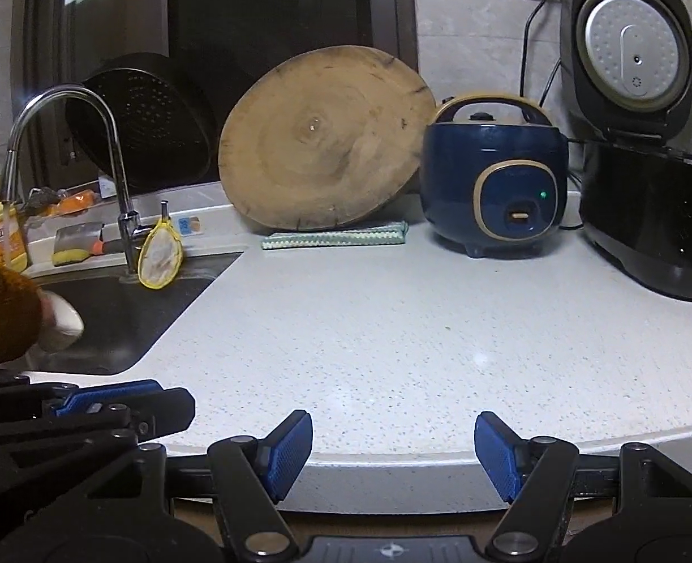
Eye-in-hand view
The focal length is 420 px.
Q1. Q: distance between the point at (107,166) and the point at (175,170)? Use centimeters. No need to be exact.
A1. 16 cm

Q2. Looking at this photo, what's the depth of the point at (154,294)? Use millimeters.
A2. 670 mm

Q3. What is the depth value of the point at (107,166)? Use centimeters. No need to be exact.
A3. 78 cm

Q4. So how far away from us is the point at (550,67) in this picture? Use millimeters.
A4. 633 mm

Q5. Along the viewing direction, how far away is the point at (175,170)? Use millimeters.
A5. 818 mm

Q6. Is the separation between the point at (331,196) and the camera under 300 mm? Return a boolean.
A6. false

